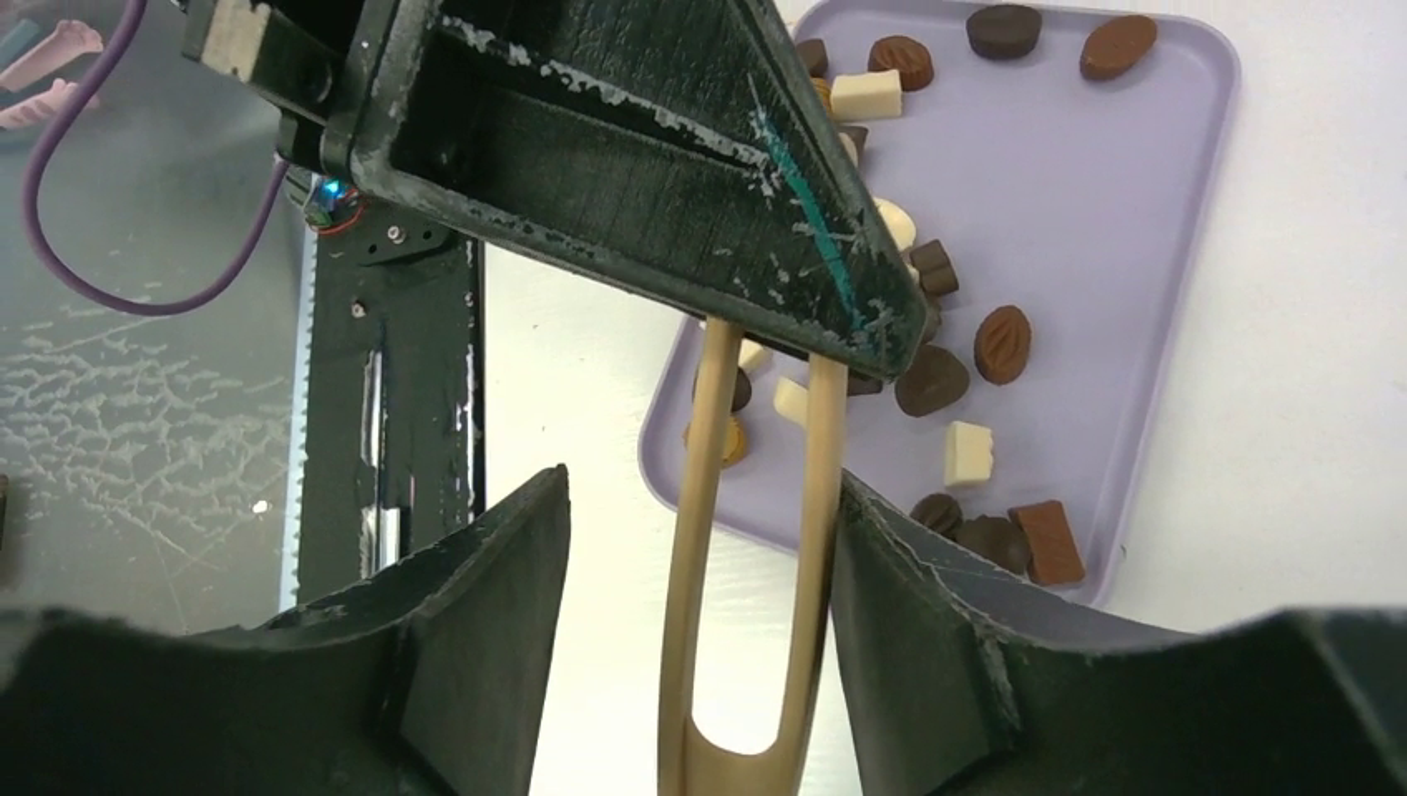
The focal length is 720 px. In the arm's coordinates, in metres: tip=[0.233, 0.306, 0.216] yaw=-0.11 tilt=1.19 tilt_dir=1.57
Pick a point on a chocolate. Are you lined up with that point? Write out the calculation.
Chocolate: at (934, 380)
Going straight down, the gripper lands at: (805, 553)
Offset right in the picture ≈ 0.064 m
Offset up in the picture ≈ 0.075 m
Picture right, in the arm's axes = (cos(yaw), sin(yaw)) = (cos(-0.11), sin(-0.11)) = (0.994, -0.110)
Picture up, in the arm's axes = (-sin(yaw), cos(yaw)) = (0.110, 0.994)
Move = offset right × picture right + offset up × picture up = 0.064 × (0.994, -0.110) + 0.075 × (0.110, 0.994) = (0.072, 0.068) m
New position = tip + move = (0.233, 0.306) + (0.072, 0.068) = (0.305, 0.374) m
Length of the move = √(0.072² + 0.068²) = 0.099 m
Lined up (within 0.02 m)? 0.099 ≥ 0.02, so no
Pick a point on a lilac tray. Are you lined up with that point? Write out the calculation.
Lilac tray: at (1047, 169)
Going straight down, the gripper lands at: (805, 553)
Offset right in the picture ≈ 0.129 m
Offset up in the picture ≈ 0.184 m
Picture right, in the arm's axes = (cos(yaw), sin(yaw)) = (cos(-0.11), sin(-0.11)) = (0.994, -0.110)
Picture up, in the arm's axes = (-sin(yaw), cos(yaw)) = (0.110, 0.994)
Move = offset right × picture right + offset up × picture up = 0.129 × (0.994, -0.110) + 0.184 × (0.110, 0.994) = (0.148, 0.169) m
New position = tip + move = (0.233, 0.306) + (0.148, 0.169) = (0.381, 0.475) m
Length of the move = √(0.148² + 0.169²) = 0.225 m
Lined up (within 0.02 m)? 0.225 ≥ 0.02, so no
